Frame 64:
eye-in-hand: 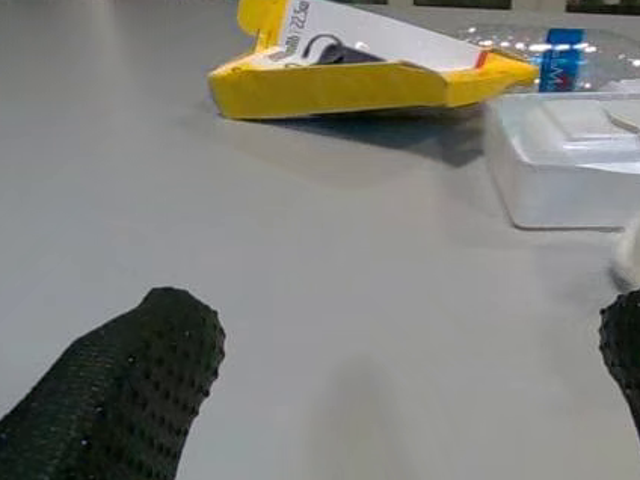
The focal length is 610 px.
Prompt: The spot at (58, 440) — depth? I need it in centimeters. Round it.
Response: The camera sees the spot at (58, 440) at a depth of 6 centimeters.

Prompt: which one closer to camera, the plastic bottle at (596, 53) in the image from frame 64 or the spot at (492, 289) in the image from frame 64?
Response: For the plastic bottle at (596, 53) in the image from frame 64 versus the spot at (492, 289) in the image from frame 64, closer to the camera is the spot at (492, 289) in the image from frame 64.

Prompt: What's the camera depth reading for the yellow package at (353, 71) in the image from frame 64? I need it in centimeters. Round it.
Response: The yellow package at (353, 71) in the image from frame 64 is at a depth of 34 centimeters.

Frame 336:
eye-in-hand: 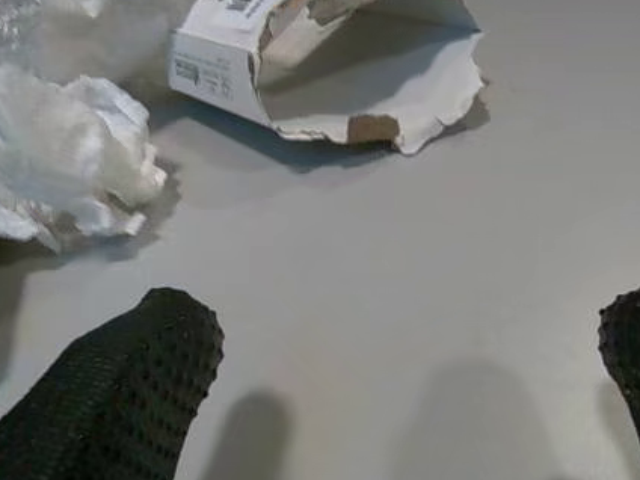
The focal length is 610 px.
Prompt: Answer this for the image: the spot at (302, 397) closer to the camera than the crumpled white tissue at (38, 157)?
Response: Yes.

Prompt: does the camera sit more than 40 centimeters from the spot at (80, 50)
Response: No.

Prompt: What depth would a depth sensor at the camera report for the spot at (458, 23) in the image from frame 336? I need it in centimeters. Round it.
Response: From the lens, the spot at (458, 23) in the image from frame 336 is about 24 centimeters away.

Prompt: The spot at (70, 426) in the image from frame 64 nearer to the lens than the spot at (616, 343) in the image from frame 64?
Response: Yes.

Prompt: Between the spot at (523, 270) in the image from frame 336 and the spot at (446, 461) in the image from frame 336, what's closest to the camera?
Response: When the spot at (523, 270) in the image from frame 336 and the spot at (446, 461) in the image from frame 336 are compared by distance to the camera, the closer is the spot at (446, 461) in the image from frame 336.

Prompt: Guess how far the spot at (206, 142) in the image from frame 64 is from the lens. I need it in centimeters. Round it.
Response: The depth at the spot at (206, 142) in the image from frame 64 is 38 centimeters.

